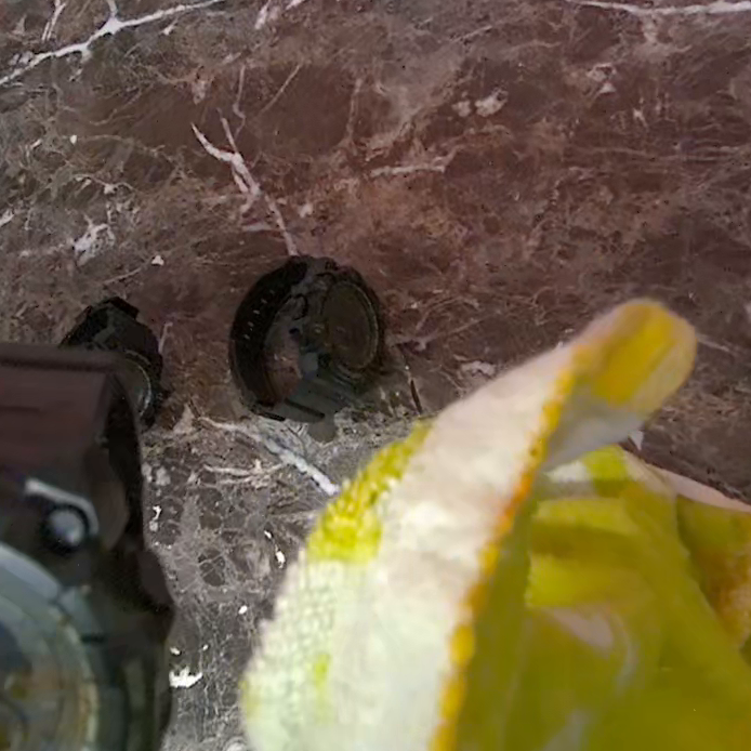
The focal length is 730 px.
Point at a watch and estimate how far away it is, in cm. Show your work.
Pixel: (305, 330)
Edge pixels: (295, 421), (320, 259)
Size in pixels = √((320 − 295)² + (421 − 259)²) = 164 px
Real size ≈ 7.0 cm
Depth = focal length × real size / size in pixels = 730 × 7.0 / 164 = 31.2 cm
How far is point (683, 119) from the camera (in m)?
0.322
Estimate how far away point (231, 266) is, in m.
0.406
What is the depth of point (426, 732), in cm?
7.4
